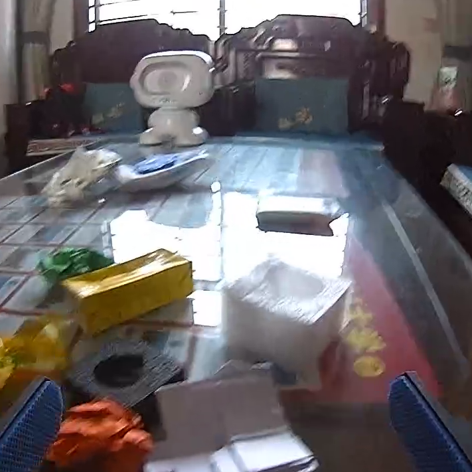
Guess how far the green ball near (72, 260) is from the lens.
Roughly 16.5 inches.
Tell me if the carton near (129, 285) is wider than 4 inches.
No.
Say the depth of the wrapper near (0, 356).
Roughly 9.3 inches.
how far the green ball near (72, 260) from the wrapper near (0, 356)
Roughly 7.7 inches.
